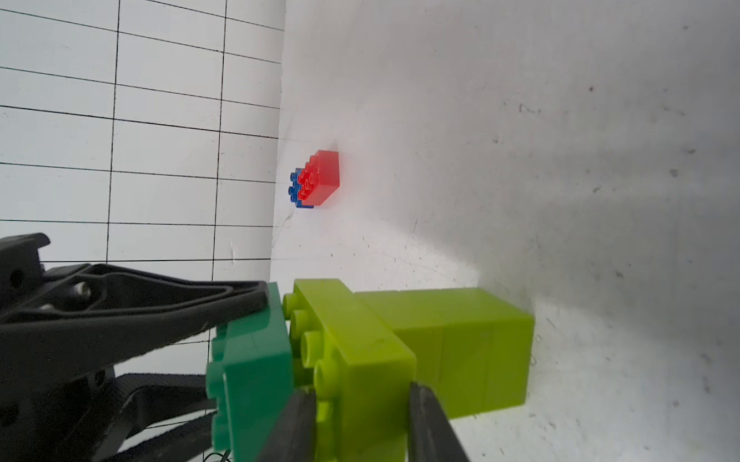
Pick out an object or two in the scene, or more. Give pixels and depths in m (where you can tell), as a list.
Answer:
- dark green brick (250, 371): 0.108 m
- crossbar brick (363, 382): 0.093 m
- blue brick (294, 193)
- stem block (469, 348): 0.129 m

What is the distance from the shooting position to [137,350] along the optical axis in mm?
123

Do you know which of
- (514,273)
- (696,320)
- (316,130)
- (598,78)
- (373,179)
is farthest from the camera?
(316,130)

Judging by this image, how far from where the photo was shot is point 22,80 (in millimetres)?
536

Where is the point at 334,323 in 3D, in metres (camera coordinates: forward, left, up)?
(0.113, 0.011, -0.025)

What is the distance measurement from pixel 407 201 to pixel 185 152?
55.6 cm

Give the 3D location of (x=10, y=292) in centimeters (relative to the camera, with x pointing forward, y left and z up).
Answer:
(12.6, 12.3, -1.9)

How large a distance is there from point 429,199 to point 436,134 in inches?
1.27

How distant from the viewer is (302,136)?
0.472 m

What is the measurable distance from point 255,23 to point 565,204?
0.701 meters

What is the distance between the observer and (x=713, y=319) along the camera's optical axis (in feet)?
0.296

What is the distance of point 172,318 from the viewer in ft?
0.414

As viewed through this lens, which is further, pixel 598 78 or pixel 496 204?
pixel 496 204

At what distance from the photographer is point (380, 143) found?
0.845 ft

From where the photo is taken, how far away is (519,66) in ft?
0.467

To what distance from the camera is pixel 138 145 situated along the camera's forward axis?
0.610 metres

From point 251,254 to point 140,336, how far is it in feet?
1.983

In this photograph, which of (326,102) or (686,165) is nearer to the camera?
(686,165)
